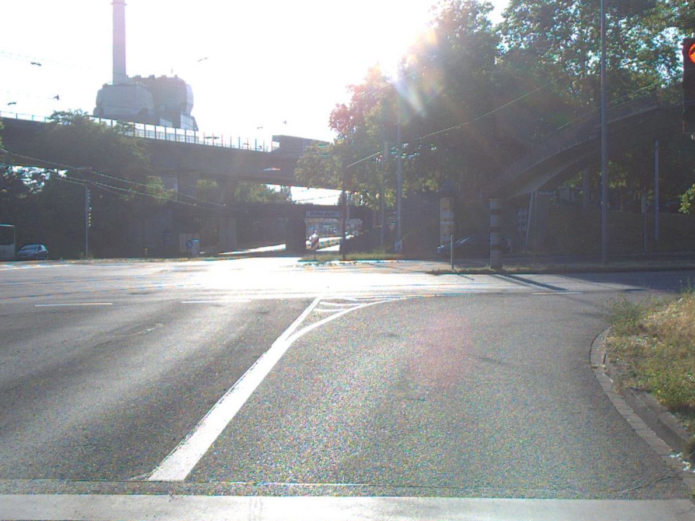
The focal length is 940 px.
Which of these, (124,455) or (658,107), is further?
(658,107)

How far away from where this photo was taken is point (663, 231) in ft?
245

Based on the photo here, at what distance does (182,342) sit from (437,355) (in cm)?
379

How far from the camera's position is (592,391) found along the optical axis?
367 inches

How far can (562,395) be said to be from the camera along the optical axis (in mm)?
8978

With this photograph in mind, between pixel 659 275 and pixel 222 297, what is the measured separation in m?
15.9

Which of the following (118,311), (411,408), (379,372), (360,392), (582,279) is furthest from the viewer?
(582,279)

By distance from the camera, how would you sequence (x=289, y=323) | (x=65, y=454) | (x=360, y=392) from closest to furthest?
1. (x=65, y=454)
2. (x=360, y=392)
3. (x=289, y=323)

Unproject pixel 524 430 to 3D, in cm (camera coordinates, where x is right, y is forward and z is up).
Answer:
(140, 741, -128)

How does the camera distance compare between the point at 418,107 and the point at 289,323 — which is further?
the point at 418,107

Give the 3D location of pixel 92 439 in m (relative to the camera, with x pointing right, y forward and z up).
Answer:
(-1.90, 7.23, -1.27)

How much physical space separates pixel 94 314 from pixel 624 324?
31.6 ft

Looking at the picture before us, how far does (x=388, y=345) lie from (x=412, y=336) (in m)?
1.19

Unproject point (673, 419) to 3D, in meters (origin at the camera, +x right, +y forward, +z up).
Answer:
(2.57, 7.32, -1.20)

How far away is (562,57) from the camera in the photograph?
240 feet

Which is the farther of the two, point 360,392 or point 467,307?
point 467,307

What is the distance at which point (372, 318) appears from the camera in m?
16.9

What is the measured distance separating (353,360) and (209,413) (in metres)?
3.45

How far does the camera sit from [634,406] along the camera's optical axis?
8459 mm

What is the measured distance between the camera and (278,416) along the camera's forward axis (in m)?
7.99

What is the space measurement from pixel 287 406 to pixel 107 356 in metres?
4.29

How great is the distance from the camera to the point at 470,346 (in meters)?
12.8

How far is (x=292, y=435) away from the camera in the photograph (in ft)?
23.8
